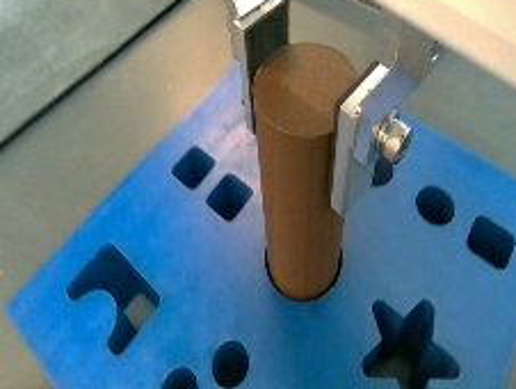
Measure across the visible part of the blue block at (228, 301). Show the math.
Physical size: about 24.8 cm
Endpoints: (58, 252), (506, 382)
Size in the image = sqrt((506 - 58)^2 + (382 - 252)^2) = 466 px
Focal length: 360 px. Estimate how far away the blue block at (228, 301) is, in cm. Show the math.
Distance from the camera = focal length * physical size / size in the image = 360 * 24.8 / 466 = 19.2 cm
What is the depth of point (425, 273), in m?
0.193
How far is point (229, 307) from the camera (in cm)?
19.0
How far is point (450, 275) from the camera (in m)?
0.191
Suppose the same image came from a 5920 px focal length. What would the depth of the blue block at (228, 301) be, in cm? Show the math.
Distance from the camera = focal length * physical size / size in the image = 5920 * 24.8 / 466 = 315.1 cm
